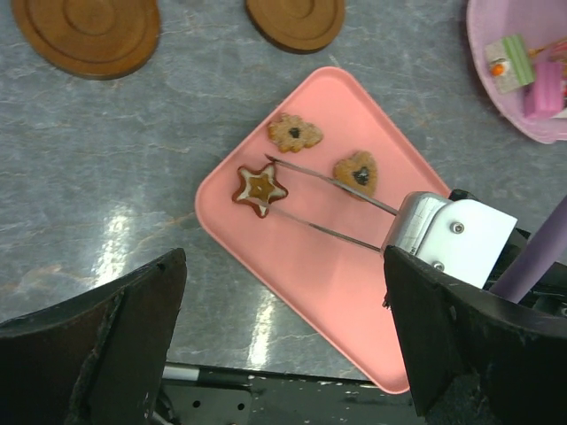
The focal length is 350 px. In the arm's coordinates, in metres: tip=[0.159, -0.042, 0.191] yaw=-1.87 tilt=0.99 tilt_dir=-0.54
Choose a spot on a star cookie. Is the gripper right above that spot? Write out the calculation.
Star cookie: pixel (260, 189)
Where the gripper would land: (217, 249)
Error right in the picture ~ 0.036 m
Error up in the picture ~ 0.056 m
Picture right, in the arm's axes = (cos(yaw), sin(yaw)) = (cos(-1.87), sin(-1.87)) = (-0.295, -0.956)
Picture up, in the arm's axes = (-sin(yaw), cos(yaw)) = (0.956, -0.295)
Move = error right * picture right + error up * picture up = 0.036 * (-0.295, -0.956) + 0.056 * (0.956, -0.295) = (0.043, -0.051) m
New position = tip + move = (0.159, -0.042) + (0.043, -0.051) = (0.202, -0.093) m
Length of the move = sqrt(0.043**2 + (-0.051)**2) = 0.067 m
Lined up (within 0.02 m)? 0.067 >= 0.02, so no
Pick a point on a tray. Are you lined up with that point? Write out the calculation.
Tray: pixel (353, 293)
Where the gripper would land: (217, 249)
Error right in the picture ~ 0.141 m
Error up in the picture ~ -0.047 m
Picture right, in the arm's axes = (cos(yaw), sin(yaw)) = (cos(-1.87), sin(-1.87)) = (-0.295, -0.956)
Picture up, in the arm's axes = (-sin(yaw), cos(yaw)) = (0.956, -0.295)
Move = error right * picture right + error up * picture up = 0.141 * (-0.295, -0.956) + (-0.047) * (0.956, -0.295) = (-0.087, -0.121) m
New position = tip + move = (0.159, -0.042) + (-0.087, -0.121) = (0.072, -0.163) m
Length of the move = sqrt((-0.087)**2 + (-0.121)**2) = 0.149 m
Lined up (within 0.02 m)? 0.149 >= 0.02, so no
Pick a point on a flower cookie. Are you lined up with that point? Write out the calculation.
Flower cookie: pixel (295, 134)
Where the gripper would land: (217, 249)
Error right in the picture ~ 0.073 m
Error up in the picture ~ 0.113 m
Picture right, in the arm's axes = (cos(yaw), sin(yaw)) = (cos(-1.87), sin(-1.87)) = (-0.295, -0.956)
Picture up, in the arm's axes = (-sin(yaw), cos(yaw)) = (0.956, -0.295)
Move = error right * picture right + error up * picture up = 0.073 * (-0.295, -0.956) + 0.113 * (0.956, -0.295) = (0.086, -0.103) m
New position = tip + move = (0.159, -0.042) + (0.086, -0.103) = (0.245, -0.145) m
Length of the move = sqrt(0.086**2 + (-0.103)**2) = 0.134 m
Lined up (within 0.02 m)? 0.134 >= 0.02, so no
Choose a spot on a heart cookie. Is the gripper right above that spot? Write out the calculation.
Heart cookie: pixel (358, 172)
Where the gripper would land: (217, 249)
Error right in the picture ~ 0.141 m
Error up in the picture ~ 0.078 m
Picture right, in the arm's axes = (cos(yaw), sin(yaw)) = (cos(-1.87), sin(-1.87)) = (-0.295, -0.956)
Picture up, in the arm's axes = (-sin(yaw), cos(yaw)) = (0.956, -0.295)
Move = error right * picture right + error up * picture up = 0.141 * (-0.295, -0.956) + 0.078 * (0.956, -0.295) = (0.033, -0.158) m
New position = tip + move = (0.159, -0.042) + (0.033, -0.158) = (0.192, -0.200) m
Length of the move = sqrt(0.033**2 + (-0.158)**2) = 0.161 m
Lined up (within 0.02 m)? 0.161 >= 0.02, so no
